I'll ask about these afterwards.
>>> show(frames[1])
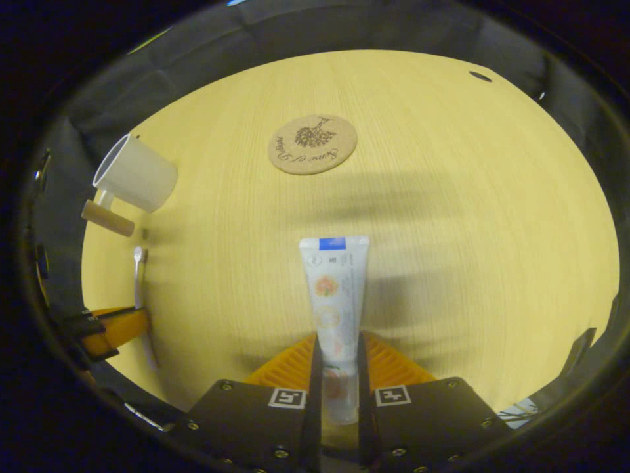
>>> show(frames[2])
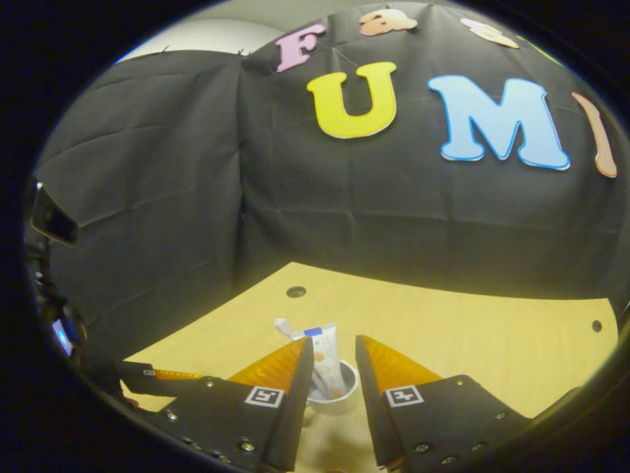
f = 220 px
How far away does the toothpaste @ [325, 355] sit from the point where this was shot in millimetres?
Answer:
183 millimetres
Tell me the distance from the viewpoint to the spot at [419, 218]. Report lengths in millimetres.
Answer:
535 millimetres
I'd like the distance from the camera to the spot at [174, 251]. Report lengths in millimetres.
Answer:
757 millimetres
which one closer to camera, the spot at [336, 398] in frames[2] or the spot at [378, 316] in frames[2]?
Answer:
the spot at [336, 398] in frames[2]
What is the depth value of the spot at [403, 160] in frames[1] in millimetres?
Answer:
175 millimetres
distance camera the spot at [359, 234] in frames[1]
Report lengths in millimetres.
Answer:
164 millimetres
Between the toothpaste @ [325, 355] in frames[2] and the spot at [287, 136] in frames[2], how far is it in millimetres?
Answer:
786 millimetres
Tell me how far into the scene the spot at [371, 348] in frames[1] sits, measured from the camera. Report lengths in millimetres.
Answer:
111 millimetres
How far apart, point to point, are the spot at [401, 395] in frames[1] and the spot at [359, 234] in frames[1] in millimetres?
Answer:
131 millimetres
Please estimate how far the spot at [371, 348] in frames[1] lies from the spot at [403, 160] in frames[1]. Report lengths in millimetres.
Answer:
180 millimetres
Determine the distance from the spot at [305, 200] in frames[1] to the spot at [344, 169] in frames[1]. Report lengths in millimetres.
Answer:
49 millimetres
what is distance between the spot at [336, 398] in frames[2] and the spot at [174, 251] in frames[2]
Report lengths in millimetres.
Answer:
867 millimetres
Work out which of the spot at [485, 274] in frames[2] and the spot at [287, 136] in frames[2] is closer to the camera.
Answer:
the spot at [485, 274] in frames[2]
